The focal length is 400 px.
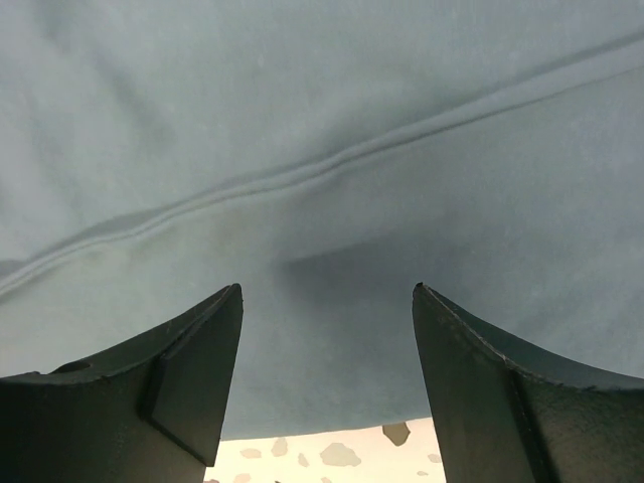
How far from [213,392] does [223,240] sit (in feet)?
0.26

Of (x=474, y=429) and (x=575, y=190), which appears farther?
(x=575, y=190)

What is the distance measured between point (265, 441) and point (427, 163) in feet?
0.51

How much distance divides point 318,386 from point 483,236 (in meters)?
0.10

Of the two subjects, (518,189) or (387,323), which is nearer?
(518,189)

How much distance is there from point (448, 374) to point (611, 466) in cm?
5.6

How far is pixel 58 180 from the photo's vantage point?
0.601ft

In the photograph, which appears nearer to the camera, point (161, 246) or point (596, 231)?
point (596, 231)

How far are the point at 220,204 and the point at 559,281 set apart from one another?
14.3 centimetres

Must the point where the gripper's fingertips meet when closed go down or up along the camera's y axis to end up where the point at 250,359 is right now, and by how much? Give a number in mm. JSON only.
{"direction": "down", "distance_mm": 36}

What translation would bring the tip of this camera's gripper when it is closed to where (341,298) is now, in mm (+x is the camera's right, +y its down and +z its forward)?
(6, 4, 24)

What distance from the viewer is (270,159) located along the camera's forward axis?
163 mm

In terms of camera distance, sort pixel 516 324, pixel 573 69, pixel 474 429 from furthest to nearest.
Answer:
pixel 516 324 > pixel 573 69 > pixel 474 429

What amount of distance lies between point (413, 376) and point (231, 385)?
0.09 meters

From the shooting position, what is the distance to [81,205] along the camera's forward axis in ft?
0.60

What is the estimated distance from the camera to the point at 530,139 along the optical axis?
14.5cm

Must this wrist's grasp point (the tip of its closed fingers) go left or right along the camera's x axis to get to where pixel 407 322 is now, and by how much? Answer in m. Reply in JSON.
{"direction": "right", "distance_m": 0.035}

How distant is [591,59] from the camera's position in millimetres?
135

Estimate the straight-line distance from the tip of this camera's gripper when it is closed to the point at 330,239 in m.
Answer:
0.03

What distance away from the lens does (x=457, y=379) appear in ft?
0.32

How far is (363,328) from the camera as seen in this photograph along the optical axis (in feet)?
0.57

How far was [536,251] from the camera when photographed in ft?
0.51

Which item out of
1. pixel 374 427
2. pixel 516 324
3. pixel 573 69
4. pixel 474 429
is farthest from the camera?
pixel 374 427

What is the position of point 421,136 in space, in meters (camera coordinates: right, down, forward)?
(0.035, -0.043, 0.151)

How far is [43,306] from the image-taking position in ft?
0.67

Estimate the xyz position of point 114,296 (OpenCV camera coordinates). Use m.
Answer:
(-0.107, 0.024, 0.194)

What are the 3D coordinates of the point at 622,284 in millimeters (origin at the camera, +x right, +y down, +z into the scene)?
(113, 14, 151)
